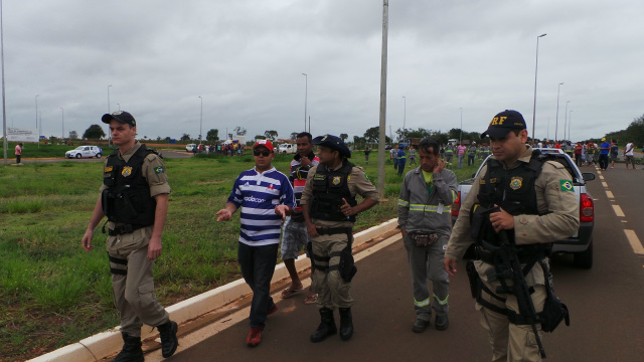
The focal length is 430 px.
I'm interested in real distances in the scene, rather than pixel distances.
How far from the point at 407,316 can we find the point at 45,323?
3182mm

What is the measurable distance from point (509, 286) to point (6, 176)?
863 inches

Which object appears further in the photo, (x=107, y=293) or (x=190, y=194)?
(x=190, y=194)

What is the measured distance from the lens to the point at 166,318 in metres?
3.34

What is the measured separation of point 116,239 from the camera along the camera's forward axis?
3232 millimetres

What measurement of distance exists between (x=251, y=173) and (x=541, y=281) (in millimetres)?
2375

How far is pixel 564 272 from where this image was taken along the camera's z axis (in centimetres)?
544

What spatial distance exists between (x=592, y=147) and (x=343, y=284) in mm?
28827

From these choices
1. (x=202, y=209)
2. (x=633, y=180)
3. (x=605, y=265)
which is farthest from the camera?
(x=633, y=180)

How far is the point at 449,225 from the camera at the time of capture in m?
3.85

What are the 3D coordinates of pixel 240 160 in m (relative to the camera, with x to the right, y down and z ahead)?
(-6.87, -1.75, 36.78)

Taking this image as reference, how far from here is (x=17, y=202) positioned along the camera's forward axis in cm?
1015

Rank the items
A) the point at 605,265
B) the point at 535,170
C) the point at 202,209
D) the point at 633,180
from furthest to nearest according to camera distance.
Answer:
the point at 633,180 → the point at 202,209 → the point at 605,265 → the point at 535,170

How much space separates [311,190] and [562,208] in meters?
2.12

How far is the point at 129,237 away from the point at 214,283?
1756 millimetres

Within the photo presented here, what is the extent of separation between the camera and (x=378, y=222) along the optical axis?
8.44 metres

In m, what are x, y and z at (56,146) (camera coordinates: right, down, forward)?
(-36.53, -4.78, 59.75)

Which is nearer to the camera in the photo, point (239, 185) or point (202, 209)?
point (239, 185)

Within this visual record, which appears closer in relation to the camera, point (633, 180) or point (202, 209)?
point (202, 209)

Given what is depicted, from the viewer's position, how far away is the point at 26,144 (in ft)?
198

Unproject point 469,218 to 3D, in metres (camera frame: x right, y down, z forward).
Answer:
(0.92, 0.24, 2.72)

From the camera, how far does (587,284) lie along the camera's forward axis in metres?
4.99

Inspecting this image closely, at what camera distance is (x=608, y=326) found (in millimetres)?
3854
